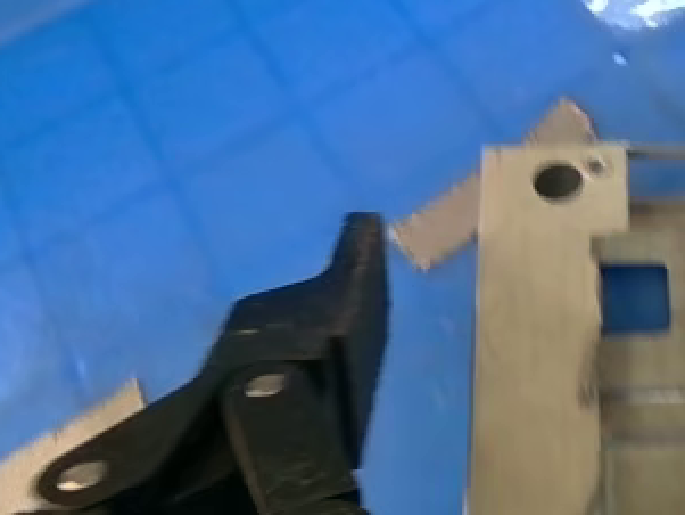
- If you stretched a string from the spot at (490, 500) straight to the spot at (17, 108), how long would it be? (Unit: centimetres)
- 22.2 centimetres.
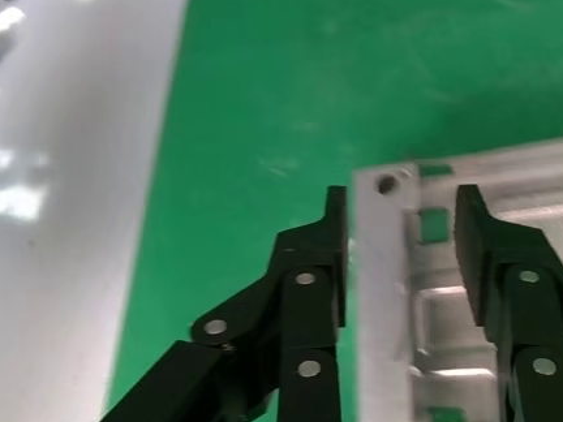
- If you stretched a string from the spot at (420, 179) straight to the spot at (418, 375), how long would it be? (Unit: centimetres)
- 7.1 centimetres.
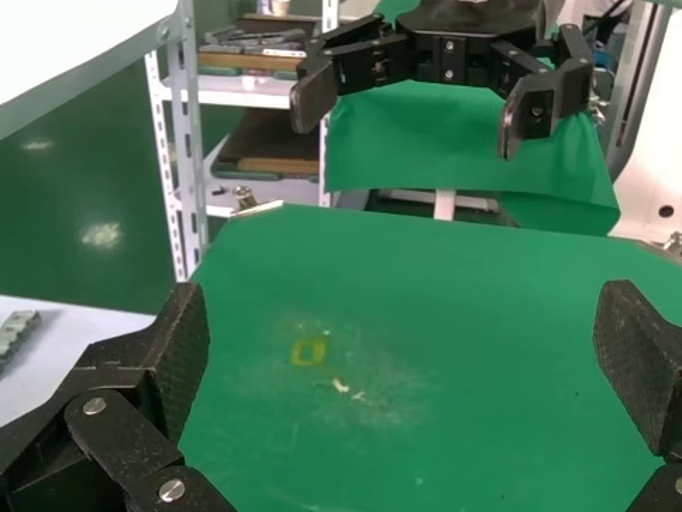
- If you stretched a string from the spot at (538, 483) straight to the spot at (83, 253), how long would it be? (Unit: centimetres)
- 192.4 centimetres.
